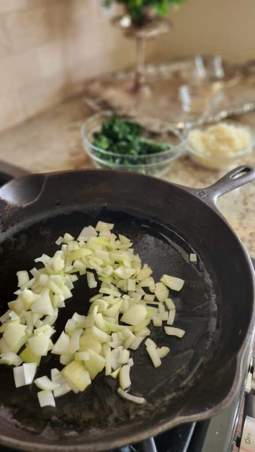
the clear glass bowl of greens at x=128, y=145 depth value: 788 mm
pixel x=117, y=265 depth: 643 mm
the glass bowl at x=130, y=161 depth: 776 mm
pixel x=175, y=234 distance to camera: 671 mm
camera-nearest of pixel x=154, y=86 and pixel x=71, y=219: pixel x=71, y=219
3D dist pixel x=71, y=219 to the clear glass bowl of greens at x=128, y=145: 162 mm
